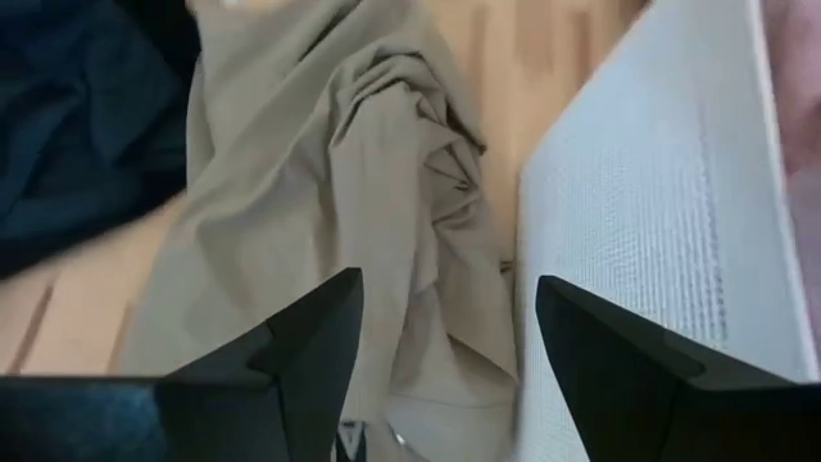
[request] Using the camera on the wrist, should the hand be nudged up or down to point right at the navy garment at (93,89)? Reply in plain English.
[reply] The gripper, to aim squarely at the navy garment at (93,89), must move in the image up.
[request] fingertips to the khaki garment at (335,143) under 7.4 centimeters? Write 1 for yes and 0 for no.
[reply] 0
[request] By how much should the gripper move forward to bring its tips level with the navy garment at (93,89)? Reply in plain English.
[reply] In the pointing direction, the distance still to close between the jaws and the navy garment at (93,89) is 16.5 centimeters.
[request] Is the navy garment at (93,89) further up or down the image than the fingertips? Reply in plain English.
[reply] In the image, the navy garment at (93,89) appears further up.
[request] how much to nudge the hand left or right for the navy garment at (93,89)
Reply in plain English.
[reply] The TCP must translate sideways to align with the navy garment at (93,89), by 20.1 centimeters left.
